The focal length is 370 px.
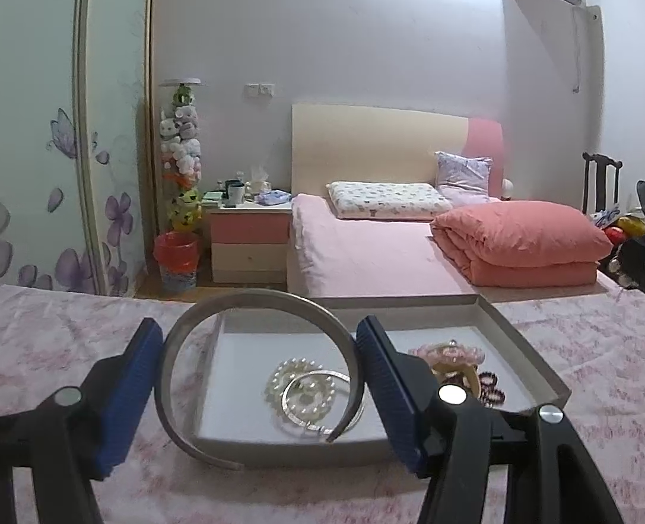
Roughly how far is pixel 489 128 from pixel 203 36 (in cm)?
196.4

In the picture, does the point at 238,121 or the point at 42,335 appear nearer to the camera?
the point at 42,335

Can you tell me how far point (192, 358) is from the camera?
34.7cm

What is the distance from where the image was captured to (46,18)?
0.774 metres

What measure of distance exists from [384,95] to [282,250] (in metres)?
1.164

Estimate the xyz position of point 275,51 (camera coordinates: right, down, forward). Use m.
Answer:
(-0.249, -1.269, 1.930)

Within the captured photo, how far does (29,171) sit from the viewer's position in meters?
0.873

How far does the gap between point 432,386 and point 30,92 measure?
1.327 m

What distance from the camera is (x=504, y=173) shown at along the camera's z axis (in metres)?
2.393

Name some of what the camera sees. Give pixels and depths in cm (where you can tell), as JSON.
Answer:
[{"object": "grey metal headband", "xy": [202, 327]}, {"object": "pearl bracelet", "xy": [303, 384]}, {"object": "jewelry tray", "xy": [523, 357], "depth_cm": 34.6}]

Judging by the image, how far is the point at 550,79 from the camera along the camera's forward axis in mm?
2184

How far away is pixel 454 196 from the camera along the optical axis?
2.074 metres

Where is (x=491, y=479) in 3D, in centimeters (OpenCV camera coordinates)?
(13.9, 17.0, 22.6)

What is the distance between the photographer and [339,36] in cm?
194.0

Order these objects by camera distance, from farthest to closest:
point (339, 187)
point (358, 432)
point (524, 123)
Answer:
point (524, 123), point (339, 187), point (358, 432)

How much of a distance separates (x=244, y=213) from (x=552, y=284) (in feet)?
5.085

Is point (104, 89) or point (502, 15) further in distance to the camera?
point (502, 15)

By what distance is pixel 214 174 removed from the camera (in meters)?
2.154
